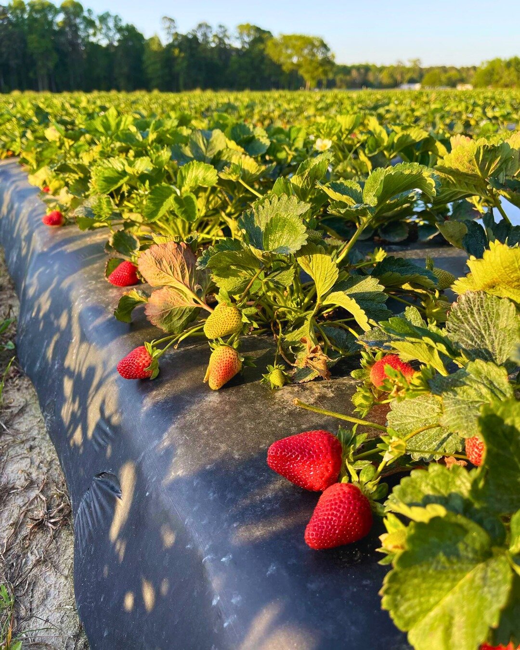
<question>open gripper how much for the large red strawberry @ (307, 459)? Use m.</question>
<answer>0.036</answer>
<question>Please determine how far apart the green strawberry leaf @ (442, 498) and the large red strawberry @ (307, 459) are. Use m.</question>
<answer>0.116</answer>
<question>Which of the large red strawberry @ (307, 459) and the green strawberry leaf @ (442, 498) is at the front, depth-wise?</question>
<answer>green strawberry leaf</answer>
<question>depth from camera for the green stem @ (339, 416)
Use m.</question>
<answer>0.435</answer>
